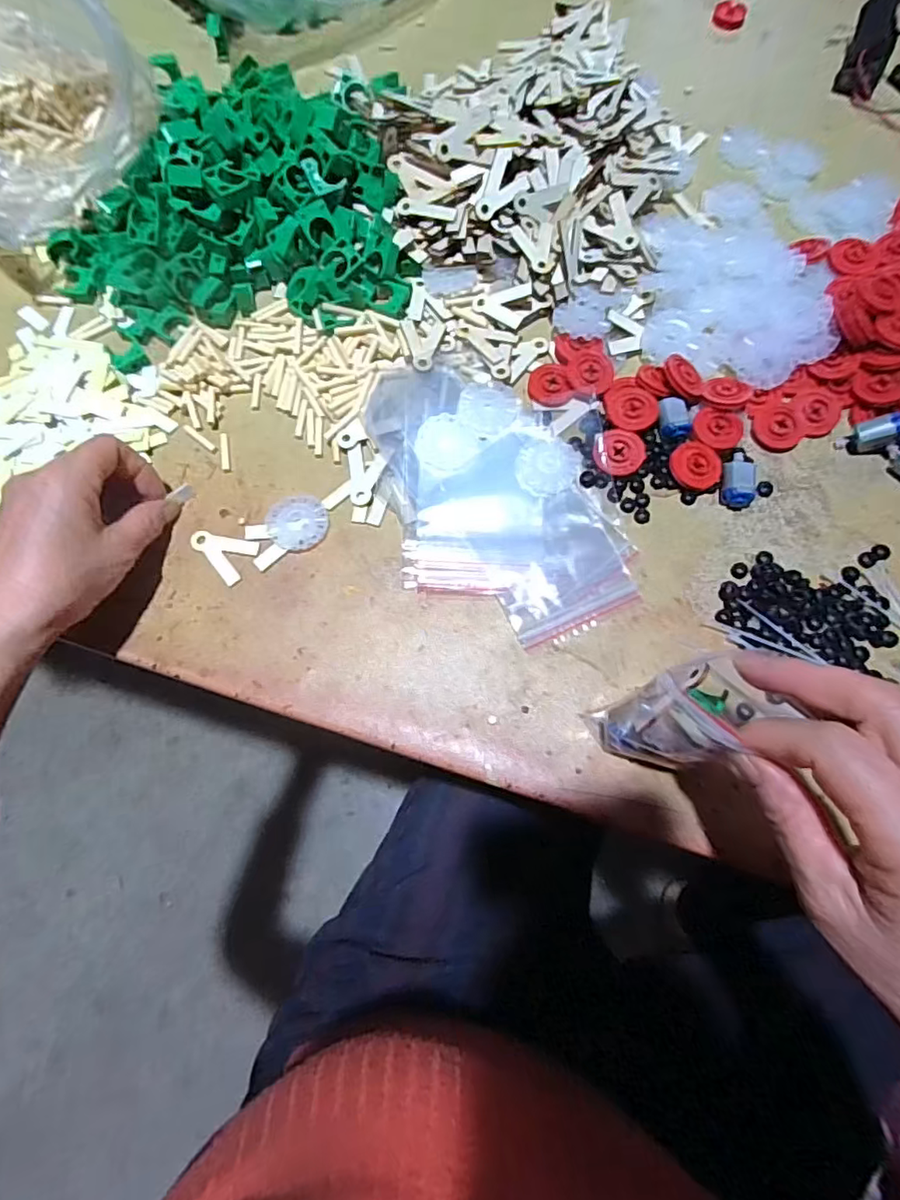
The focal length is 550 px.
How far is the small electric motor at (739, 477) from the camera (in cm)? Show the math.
Opposite edges: (740, 451), (738, 510)
Physical size ≈ 3.8 cm
Size in pixels = √((740 - 738)² + (510 - 451)²) = 59 px
Depth = focal length × physical size / size in pixels = 550 × 3.8 / 59 = 35.4 cm
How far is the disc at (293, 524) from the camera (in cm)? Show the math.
Opposite edges: (265, 522), (329, 522)
Physical size ≈ 4.2 cm
Size in pixels = 329 - 265 = 64 px
Depth = focal length × physical size / size in pixels = 550 × 4.2 / 64 = 36.1 cm
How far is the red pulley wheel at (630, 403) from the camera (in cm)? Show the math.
Opposite edges: (603, 405), (658, 405)
Physical size ≈ 3.7 cm
Size in pixels = 658 - 603 = 55 px
Depth = focal length × physical size / size in pixels = 550 × 3.7 / 55 = 37.0 cm
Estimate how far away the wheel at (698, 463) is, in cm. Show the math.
Opposite edges: (668, 466), (722, 466)
Physical size ≈ 3.5 cm
Size in pixels = 722 - 668 = 54 px
Depth = focal length × physical size / size in pixels = 550 × 3.5 / 54 = 35.6 cm
